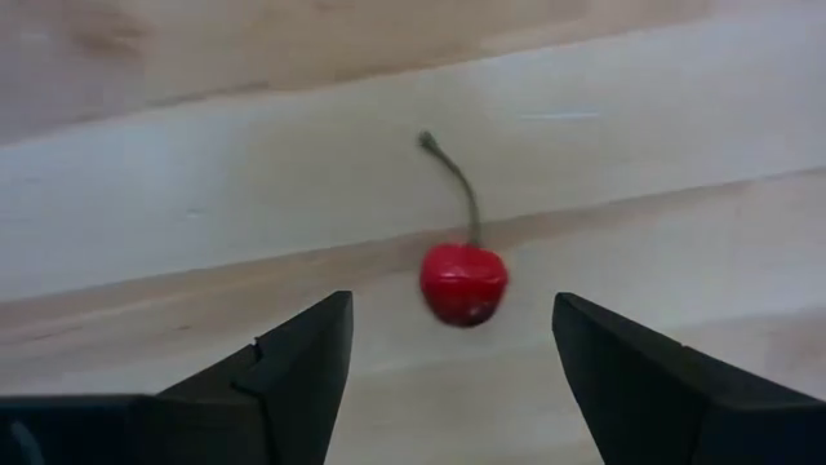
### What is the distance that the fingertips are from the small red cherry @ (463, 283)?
Measured at the fingertips, my distance to the small red cherry @ (463, 283) is 13 millimetres.

